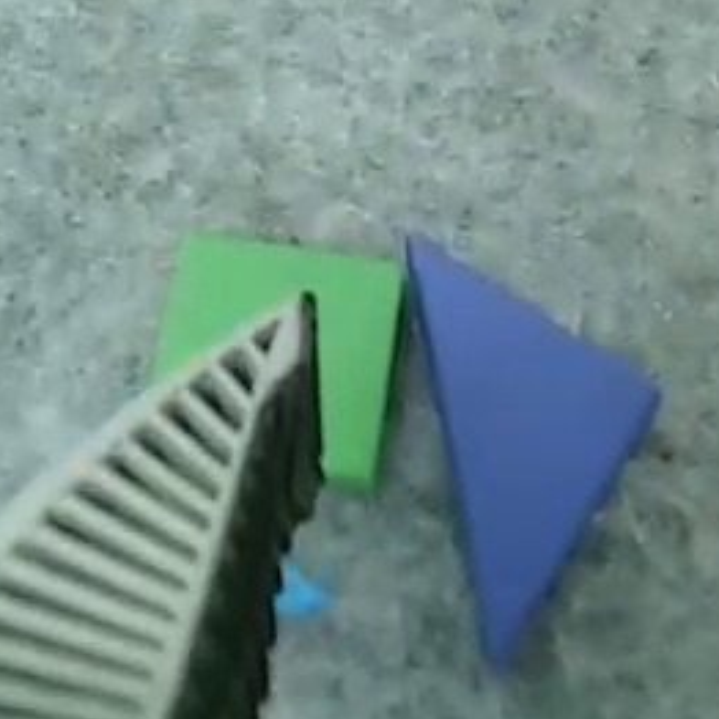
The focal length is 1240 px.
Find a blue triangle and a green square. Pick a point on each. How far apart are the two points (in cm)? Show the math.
Blue triangle: at (547, 415), depth ≈ 18.9 cm
Green square: at (229, 281), depth ≈ 19.0 cm
Offset in the image plane ≈ 5.3 cm
Depth offset = 19.0 - 18.9 = 0.1 cm
Distance = √(offset in the image plane² + depth offset²) = √(5.3² + 0.1²) = 5.3 cm
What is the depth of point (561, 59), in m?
0.237
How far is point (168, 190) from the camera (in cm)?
20.8
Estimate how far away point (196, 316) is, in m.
0.186
